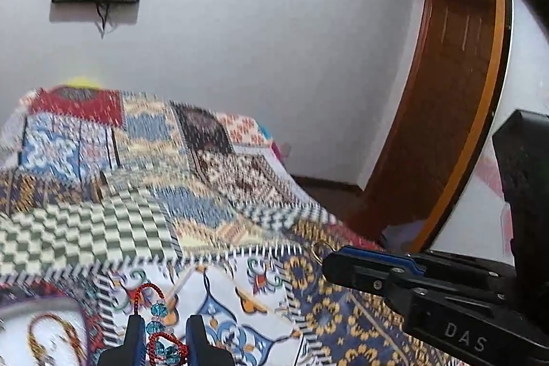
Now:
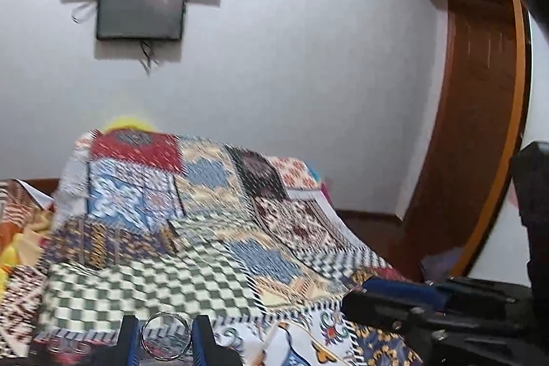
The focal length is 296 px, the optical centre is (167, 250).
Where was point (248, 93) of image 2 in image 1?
[205, 55]
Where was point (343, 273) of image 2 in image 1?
[283, 224]
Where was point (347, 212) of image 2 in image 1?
[305, 179]
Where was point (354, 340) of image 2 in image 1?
[289, 291]
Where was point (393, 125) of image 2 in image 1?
[357, 95]
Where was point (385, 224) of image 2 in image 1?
[345, 193]
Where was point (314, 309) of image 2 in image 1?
[240, 254]
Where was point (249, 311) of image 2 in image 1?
[163, 253]
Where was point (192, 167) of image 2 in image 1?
[133, 121]
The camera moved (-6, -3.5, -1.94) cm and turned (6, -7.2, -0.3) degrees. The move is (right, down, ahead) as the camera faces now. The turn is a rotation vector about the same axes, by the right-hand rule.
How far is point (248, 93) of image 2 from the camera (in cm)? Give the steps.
Same point in image 1: (205, 55)
Lens distortion: too large to triangulate
Depth by eye ≈ 133.8 cm
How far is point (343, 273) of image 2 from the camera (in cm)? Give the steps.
Same point in image 1: (283, 224)
Lens distortion: too large to triangulate
Depth by eye ≈ 43.9 cm
